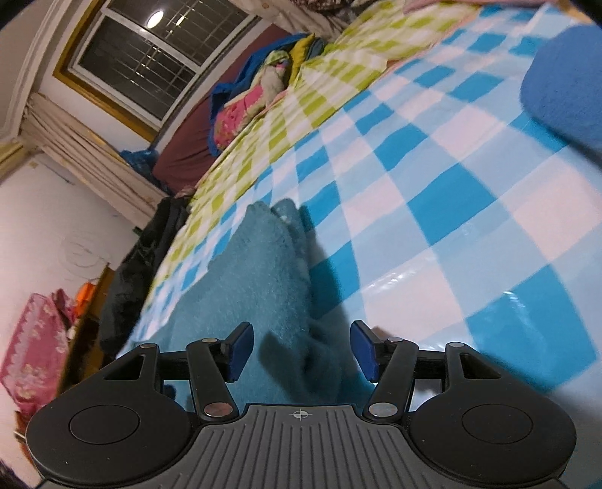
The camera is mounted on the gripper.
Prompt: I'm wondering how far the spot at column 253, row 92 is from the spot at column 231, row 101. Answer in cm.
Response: The distance is about 20.8 cm.

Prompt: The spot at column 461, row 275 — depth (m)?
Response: Depth: 0.137 m.

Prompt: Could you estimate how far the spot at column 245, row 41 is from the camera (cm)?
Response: About 153.4 cm.

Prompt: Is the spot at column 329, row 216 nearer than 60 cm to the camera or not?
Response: Yes.

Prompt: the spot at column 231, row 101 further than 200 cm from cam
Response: No.

